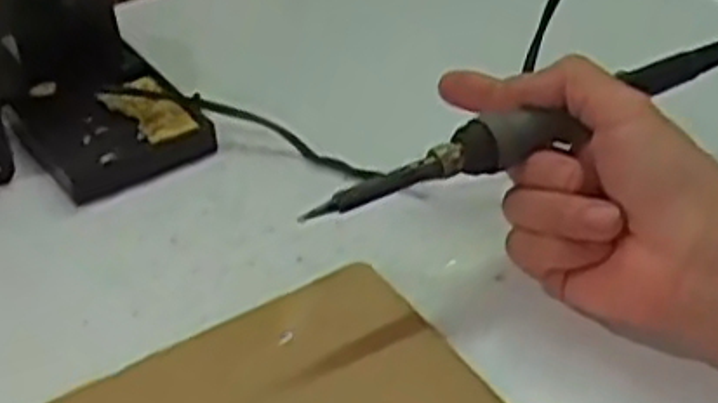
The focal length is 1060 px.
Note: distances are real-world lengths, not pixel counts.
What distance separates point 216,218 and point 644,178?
183 millimetres

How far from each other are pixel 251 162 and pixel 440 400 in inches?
6.32

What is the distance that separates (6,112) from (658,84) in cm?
29.3

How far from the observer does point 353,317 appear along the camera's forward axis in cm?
39.4

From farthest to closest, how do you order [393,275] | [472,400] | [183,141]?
[183,141], [393,275], [472,400]

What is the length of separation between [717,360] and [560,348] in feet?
0.183

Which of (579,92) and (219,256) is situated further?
(219,256)

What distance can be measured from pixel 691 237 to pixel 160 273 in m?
0.208

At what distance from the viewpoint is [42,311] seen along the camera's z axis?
0.420 m

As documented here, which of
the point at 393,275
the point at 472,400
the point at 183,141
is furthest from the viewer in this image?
the point at 183,141

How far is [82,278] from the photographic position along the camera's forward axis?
429 mm

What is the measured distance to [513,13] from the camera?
78.2 centimetres

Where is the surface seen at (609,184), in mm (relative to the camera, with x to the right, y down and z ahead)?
(90, -6, 376)

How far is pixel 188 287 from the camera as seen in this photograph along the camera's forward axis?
42.6 cm

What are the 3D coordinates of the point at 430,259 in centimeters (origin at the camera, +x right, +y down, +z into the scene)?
(3.0, 2.4, 44.0)

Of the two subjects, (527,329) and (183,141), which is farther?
(183,141)

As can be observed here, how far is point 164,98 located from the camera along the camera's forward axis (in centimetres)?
50.1

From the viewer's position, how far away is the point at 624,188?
37.0 centimetres

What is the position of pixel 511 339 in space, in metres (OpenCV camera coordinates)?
(0.057, 0.052, 0.395)

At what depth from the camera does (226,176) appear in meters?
0.474

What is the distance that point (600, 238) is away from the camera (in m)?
0.375

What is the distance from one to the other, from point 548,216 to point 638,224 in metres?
0.033

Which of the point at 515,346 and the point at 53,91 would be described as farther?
the point at 53,91
